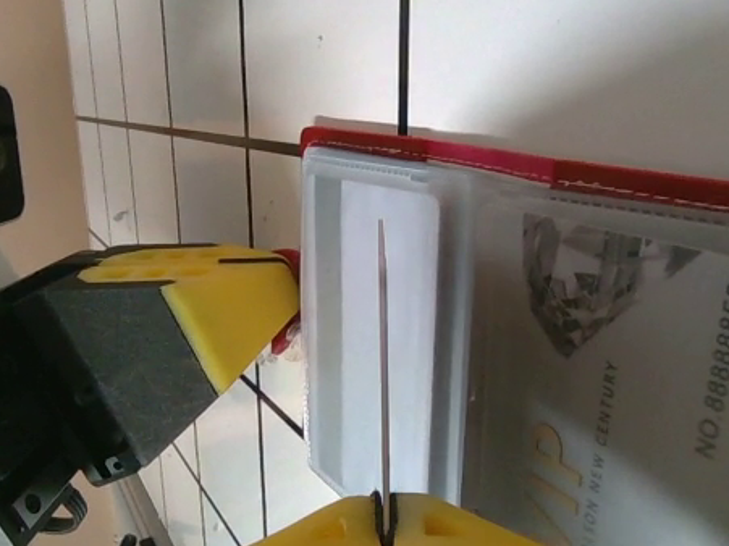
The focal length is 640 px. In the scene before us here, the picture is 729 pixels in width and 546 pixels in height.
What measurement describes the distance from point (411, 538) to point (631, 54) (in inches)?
3.05

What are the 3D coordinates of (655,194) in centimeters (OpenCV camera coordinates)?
(4.3, -1.2, 9.4)

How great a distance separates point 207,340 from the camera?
177 mm

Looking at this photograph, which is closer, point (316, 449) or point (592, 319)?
point (592, 319)

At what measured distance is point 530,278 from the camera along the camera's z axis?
0.381 feet

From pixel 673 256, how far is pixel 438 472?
7.5cm

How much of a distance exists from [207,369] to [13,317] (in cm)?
5.9

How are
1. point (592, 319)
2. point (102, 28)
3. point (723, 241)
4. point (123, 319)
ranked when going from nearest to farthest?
point (723, 241) < point (592, 319) < point (123, 319) < point (102, 28)

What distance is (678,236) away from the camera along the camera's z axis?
0.091m

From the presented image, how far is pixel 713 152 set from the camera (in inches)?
3.47

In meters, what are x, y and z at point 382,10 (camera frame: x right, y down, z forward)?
(0.004, -0.062, 0.152)

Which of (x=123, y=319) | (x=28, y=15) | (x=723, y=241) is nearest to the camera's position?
(x=723, y=241)

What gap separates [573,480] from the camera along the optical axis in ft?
0.376

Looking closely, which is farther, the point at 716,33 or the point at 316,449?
the point at 316,449

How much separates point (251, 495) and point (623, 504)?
0.217m

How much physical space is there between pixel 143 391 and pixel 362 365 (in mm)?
67

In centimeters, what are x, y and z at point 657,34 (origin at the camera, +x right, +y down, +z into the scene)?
(4.3, -3.5, 9.4)

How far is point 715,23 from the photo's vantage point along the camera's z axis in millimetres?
86

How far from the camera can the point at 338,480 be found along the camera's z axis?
17.8 cm

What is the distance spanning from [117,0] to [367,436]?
0.332 metres

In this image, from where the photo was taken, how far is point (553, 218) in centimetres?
11.1

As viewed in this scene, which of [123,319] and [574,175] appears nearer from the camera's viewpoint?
[574,175]

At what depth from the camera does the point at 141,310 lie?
0.175 meters
